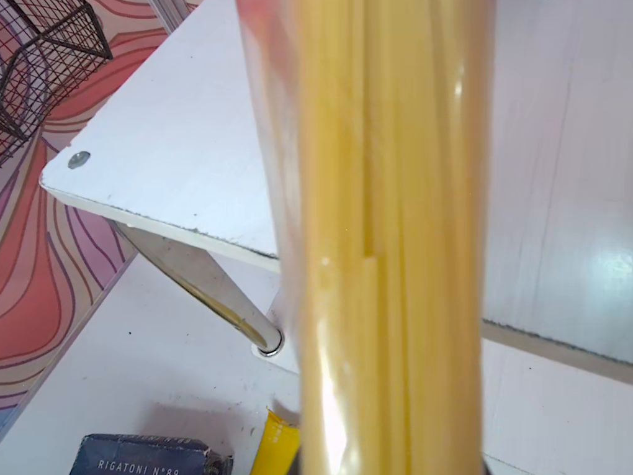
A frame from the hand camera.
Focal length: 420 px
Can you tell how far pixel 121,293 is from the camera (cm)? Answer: 67.0 centimetres
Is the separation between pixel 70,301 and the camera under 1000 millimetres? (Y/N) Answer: Y
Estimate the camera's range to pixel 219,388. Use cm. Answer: 54.7 centimetres
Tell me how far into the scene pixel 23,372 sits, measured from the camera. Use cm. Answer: 68.0 centimetres
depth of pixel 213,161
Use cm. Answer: 22.1 centimetres
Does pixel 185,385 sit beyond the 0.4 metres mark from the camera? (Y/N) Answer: Y
